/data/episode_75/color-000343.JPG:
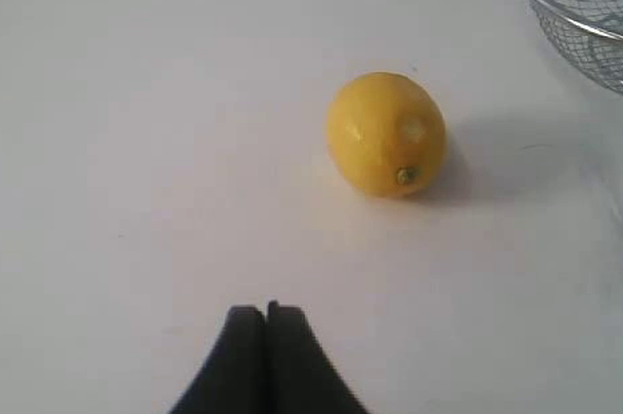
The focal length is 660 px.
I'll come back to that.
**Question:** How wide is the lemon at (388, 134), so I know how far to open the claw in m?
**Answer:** 0.054 m

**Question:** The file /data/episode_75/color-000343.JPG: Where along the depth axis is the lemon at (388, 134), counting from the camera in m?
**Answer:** 0.282 m

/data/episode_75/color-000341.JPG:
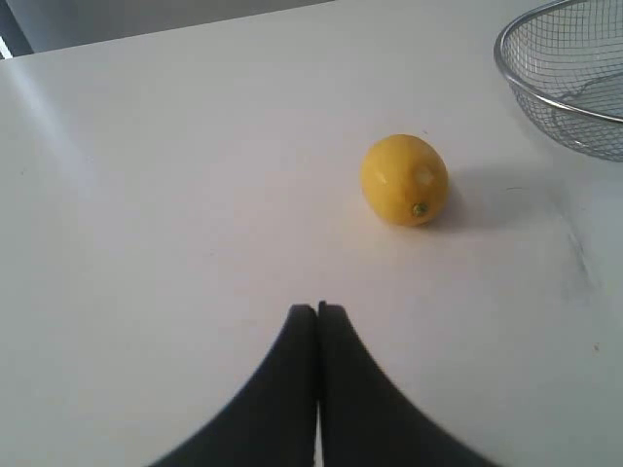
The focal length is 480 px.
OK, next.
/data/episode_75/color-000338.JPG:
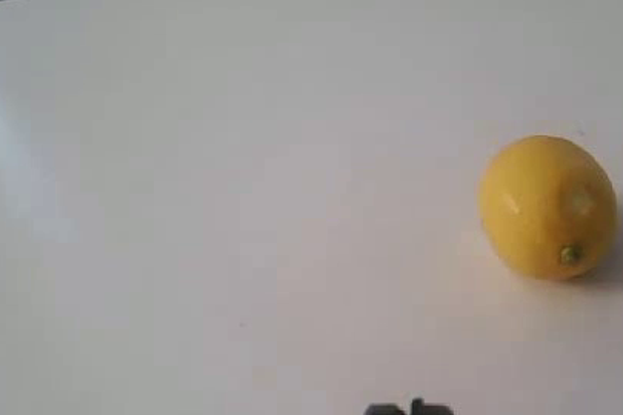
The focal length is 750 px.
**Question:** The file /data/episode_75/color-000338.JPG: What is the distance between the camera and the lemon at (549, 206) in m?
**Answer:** 0.282 m

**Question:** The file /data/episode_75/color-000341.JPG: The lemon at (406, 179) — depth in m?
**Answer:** 0.282 m

